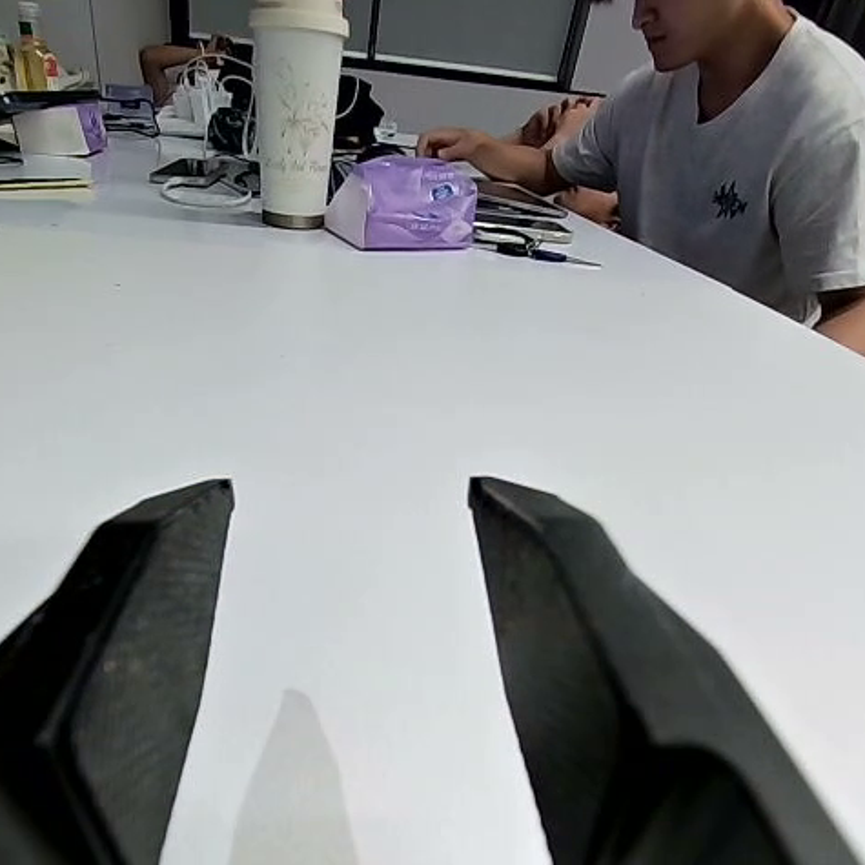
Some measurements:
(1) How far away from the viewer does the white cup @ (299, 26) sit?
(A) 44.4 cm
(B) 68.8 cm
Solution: A
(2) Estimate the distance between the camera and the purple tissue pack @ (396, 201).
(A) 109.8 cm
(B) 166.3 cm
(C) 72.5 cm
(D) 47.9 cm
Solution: D
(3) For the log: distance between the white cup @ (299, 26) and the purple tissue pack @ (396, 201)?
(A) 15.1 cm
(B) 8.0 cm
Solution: A
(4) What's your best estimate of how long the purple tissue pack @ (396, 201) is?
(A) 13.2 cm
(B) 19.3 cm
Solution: A
